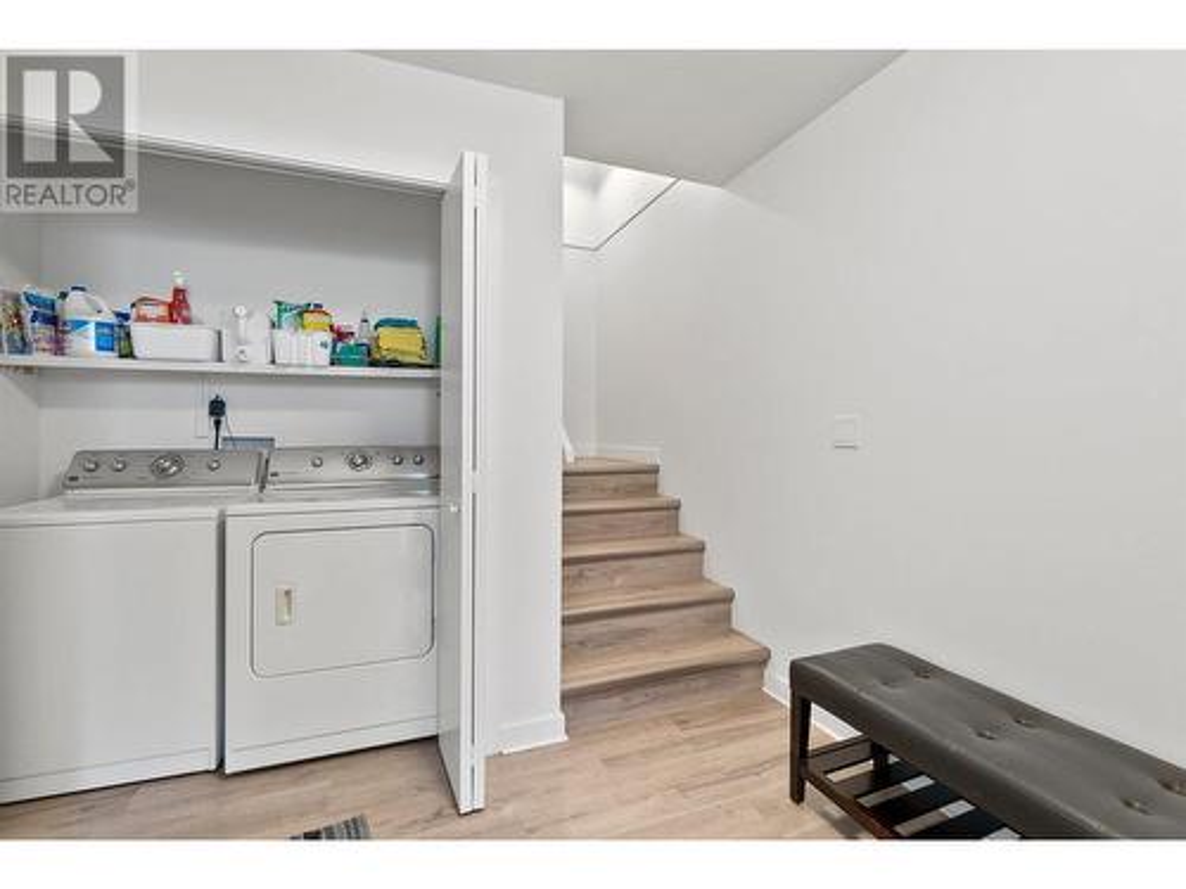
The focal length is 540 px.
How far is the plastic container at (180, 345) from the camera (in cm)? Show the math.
Opposite edges: (130, 341), (219, 343)
Actual span ~ 31.4 cm
Apparent span = sqrt((219 - 130)**2 + (343 - 341)**2) = 89 px
Distance = focal length * actual span / apparent span = 540 * 31.4 / 89 = 190.5 cm
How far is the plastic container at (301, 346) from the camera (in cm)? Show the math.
Opposite edges: (271, 347), (332, 350)
Actual span ~ 22.6 cm
Apparent span = sqrt((332 - 271)**2 + (350 - 347)**2) = 61 px
Distance = focal length * actual span / apparent span = 540 * 22.6 / 61 = 200.1 cm
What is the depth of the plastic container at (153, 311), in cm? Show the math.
Opposite edges: (130, 310), (170, 310)
Actual span ~ 14.3 cm
Apparent span = 170 - 130 = 40 px
Distance = focal length * actual span / apparent span = 540 * 14.3 / 40 = 193.1 cm
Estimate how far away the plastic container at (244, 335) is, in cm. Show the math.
Opposite edges: (245, 306), (245, 364)
Actual span ~ 21.6 cm
Apparent span = 364 - 306 = 58 px
Distance = focal length * actual span / apparent span = 540 * 21.6 / 58 = 201.1 cm
